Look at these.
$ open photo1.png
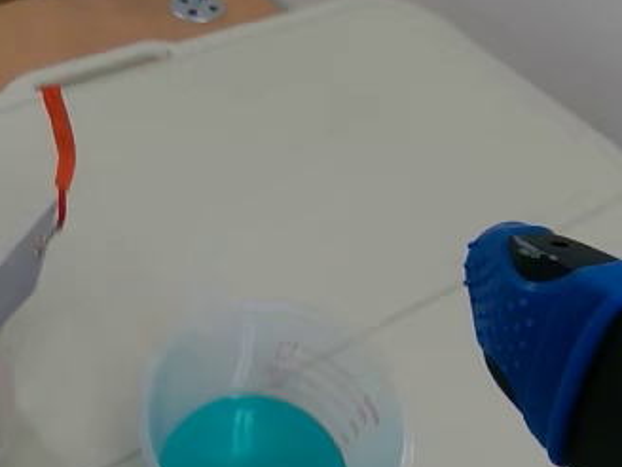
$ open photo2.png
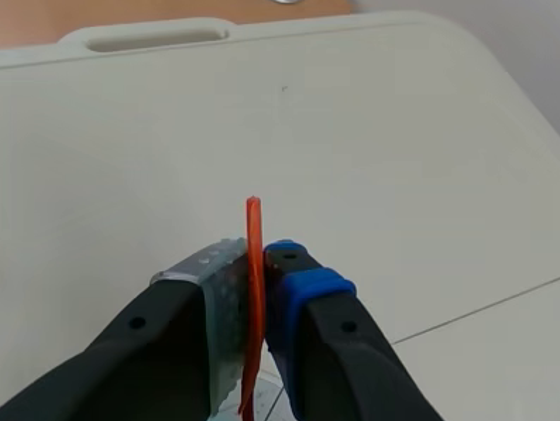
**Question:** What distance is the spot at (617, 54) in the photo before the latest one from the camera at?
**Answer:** 65.5 cm.

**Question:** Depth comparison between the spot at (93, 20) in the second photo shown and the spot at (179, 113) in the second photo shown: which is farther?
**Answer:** The spot at (93, 20) in the second photo shown.

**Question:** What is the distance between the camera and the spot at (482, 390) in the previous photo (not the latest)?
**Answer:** 38.4 cm.

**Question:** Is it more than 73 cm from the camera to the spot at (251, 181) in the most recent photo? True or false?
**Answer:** False.

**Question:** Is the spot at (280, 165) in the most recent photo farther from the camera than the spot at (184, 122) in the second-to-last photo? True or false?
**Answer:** False.

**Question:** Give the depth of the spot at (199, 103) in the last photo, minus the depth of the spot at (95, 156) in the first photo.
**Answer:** -6.7 cm.

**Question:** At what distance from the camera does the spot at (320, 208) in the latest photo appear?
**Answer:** 35.3 cm.

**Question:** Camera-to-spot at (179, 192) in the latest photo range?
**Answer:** 34.1 cm.

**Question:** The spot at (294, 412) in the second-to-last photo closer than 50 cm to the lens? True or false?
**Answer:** True.

